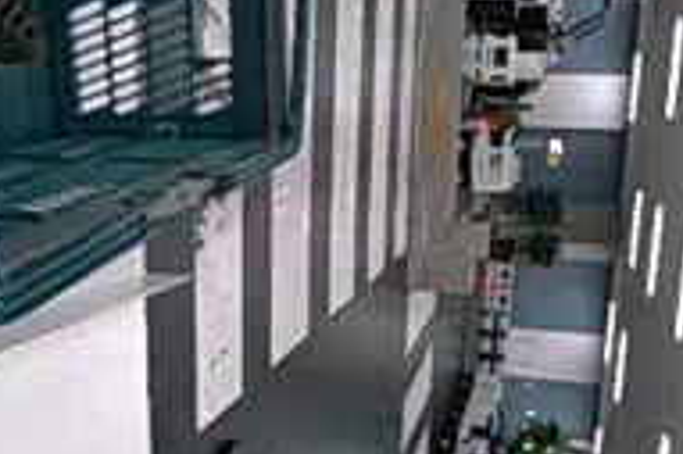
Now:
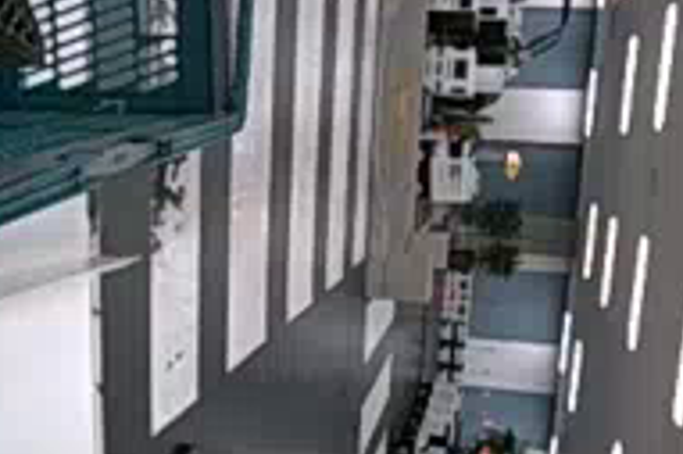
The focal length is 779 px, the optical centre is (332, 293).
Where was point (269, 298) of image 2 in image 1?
[311, 292]
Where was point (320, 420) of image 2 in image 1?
[361, 413]
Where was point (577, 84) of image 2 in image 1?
[620, 68]
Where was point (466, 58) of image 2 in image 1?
[506, 46]
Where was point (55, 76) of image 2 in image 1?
[110, 102]
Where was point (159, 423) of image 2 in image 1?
[204, 420]
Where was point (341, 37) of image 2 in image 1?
[380, 29]
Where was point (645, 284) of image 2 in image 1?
out of view
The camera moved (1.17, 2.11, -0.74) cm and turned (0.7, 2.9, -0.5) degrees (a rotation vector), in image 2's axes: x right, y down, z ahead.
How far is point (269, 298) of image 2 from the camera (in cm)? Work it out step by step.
In image 1: (311, 292)
Lens distortion: small
With the camera's turn undone = (311, 292) rotated by (-0.7, -2.9, 0.5) degrees = (271, 301)
Shift in y = 301 − 298 = 3 px, too small to triangulate
Depth ≈ 385.6 cm
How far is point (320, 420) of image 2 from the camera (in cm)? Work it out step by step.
In image 1: (361, 413)
Lens distortion: small
With the camera's turn undone = (361, 413) rotated by (-0.7, -2.9, 0.5) degrees = (320, 423)
Shift in y = 423 − 420 = 3 px, too small to triangulate
Depth ≈ 531.0 cm
